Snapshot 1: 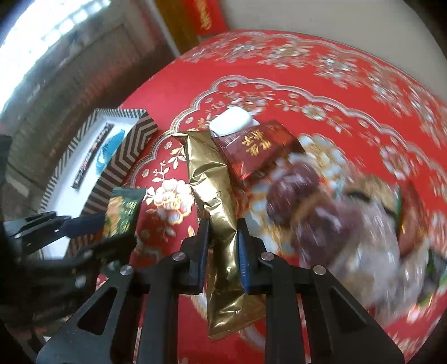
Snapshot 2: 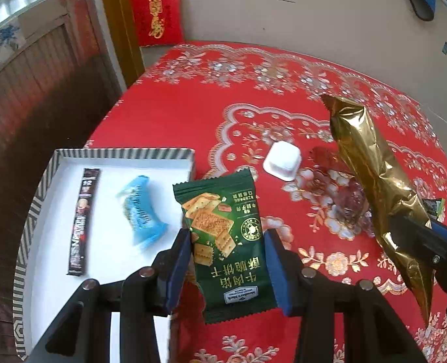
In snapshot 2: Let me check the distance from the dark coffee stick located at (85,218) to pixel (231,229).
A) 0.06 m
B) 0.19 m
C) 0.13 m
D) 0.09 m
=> B
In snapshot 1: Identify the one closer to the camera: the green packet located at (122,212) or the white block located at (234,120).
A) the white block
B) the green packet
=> B
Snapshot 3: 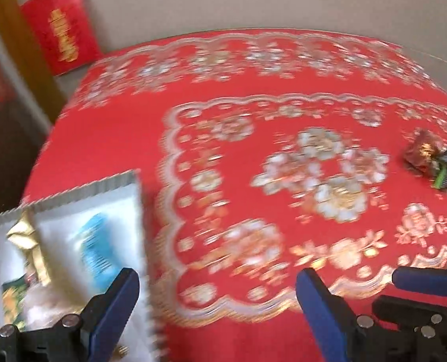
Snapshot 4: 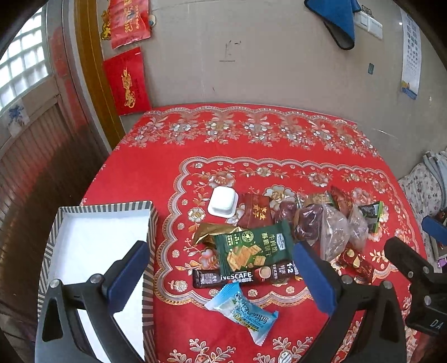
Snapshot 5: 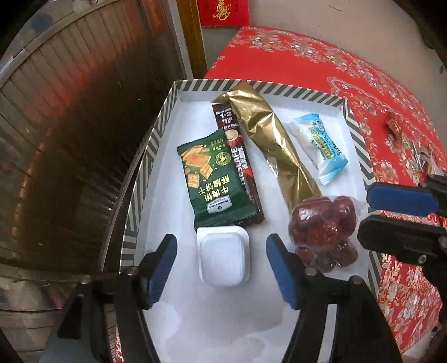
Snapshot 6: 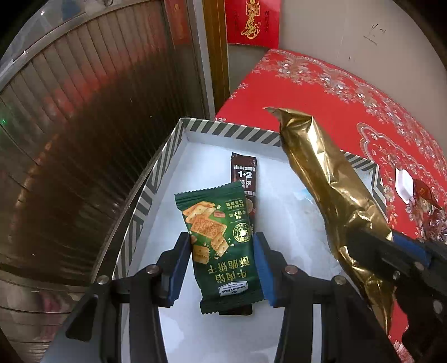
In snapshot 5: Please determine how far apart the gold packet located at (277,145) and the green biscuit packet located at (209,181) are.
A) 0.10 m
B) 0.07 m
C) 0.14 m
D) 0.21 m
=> B
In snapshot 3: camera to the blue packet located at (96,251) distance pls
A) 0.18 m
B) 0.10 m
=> A
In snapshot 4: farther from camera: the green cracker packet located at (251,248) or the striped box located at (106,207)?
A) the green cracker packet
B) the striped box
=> B
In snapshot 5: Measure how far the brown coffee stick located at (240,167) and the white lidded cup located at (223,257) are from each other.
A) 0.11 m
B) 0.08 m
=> B
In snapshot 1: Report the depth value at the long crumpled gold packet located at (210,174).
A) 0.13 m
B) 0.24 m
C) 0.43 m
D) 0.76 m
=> A
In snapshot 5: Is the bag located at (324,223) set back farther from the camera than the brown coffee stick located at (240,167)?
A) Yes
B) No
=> B
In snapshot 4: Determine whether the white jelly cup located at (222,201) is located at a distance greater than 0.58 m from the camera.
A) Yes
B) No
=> B
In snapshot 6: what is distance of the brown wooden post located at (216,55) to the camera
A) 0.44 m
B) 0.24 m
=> A
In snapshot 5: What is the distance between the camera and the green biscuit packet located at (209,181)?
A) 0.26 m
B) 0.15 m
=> B
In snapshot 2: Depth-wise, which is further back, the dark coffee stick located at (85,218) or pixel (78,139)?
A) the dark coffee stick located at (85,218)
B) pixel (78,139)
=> B
